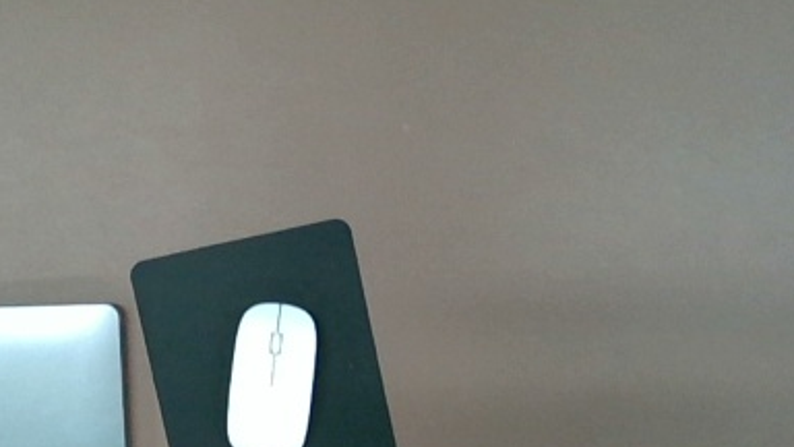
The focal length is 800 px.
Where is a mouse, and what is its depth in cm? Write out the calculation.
Pixel: (269, 396)
Opposite edges: (232, 377), (312, 386)
Apparent span = √((312 − 232)² + (386 − 377)²) = 81 px
Real span ≈ 5.7 cm
Depth = focal length × real span / apparent span = 800 × 5.7 / 81 = 56.3 cm
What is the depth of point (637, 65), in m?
0.572
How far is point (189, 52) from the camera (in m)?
0.577
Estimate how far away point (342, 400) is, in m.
0.588
